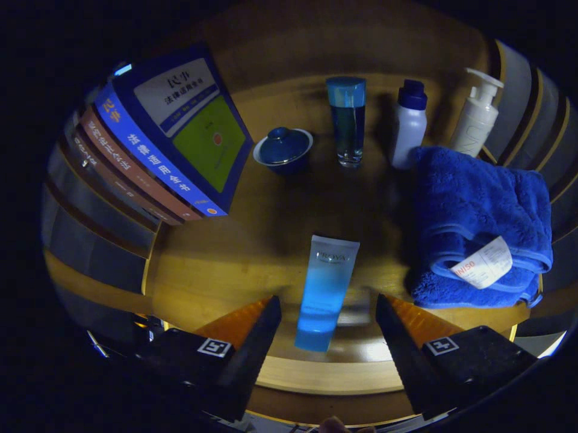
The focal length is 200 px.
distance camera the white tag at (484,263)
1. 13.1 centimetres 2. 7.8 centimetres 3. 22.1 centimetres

2

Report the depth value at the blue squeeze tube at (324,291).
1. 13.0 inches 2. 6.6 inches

2

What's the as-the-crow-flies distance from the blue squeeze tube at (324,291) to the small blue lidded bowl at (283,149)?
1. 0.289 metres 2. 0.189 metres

2

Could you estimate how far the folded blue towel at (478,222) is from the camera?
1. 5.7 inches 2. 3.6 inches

2

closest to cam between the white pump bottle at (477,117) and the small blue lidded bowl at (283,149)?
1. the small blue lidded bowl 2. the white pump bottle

2

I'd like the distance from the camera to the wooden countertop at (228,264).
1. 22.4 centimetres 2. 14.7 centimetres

1

